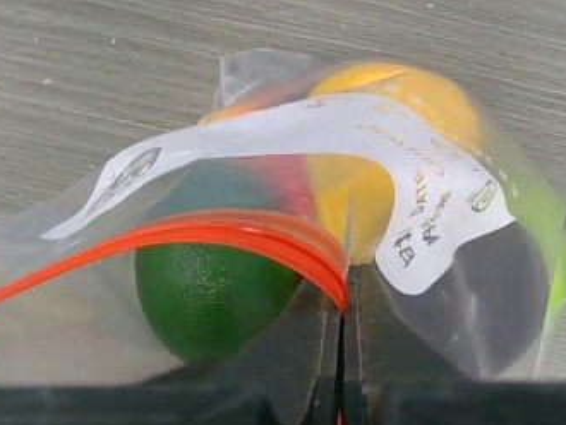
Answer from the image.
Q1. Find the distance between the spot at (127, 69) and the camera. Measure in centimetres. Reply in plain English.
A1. About 37.6 cm.

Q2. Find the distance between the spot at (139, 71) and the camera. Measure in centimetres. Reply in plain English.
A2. About 37.5 cm.

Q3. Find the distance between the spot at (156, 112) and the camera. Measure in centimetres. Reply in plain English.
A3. About 37.3 cm.

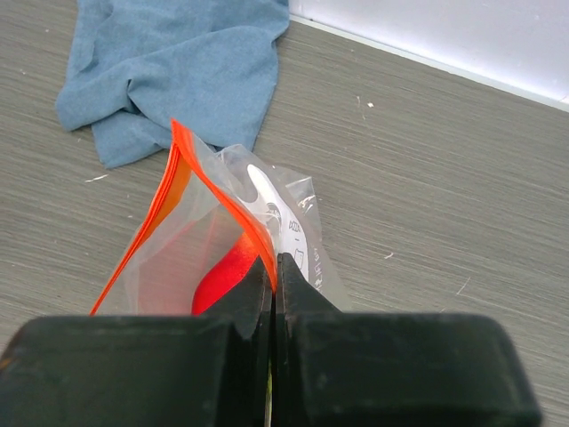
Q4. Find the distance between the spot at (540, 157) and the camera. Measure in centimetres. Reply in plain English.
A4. About 47.8 cm.

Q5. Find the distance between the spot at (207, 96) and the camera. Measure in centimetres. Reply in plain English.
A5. About 41.8 cm.

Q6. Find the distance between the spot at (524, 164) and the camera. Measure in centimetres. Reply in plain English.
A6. About 47.1 cm.

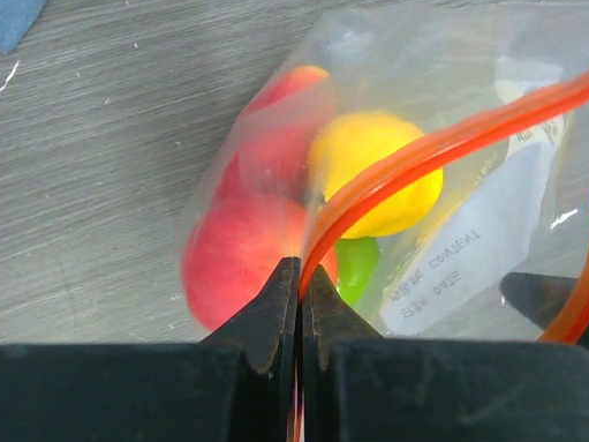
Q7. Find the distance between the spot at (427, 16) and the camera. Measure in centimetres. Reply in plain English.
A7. About 34.0 cm.

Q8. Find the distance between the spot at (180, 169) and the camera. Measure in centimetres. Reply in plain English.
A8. About 32.6 cm.

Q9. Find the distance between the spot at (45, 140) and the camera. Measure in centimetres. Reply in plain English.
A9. About 30.6 cm.

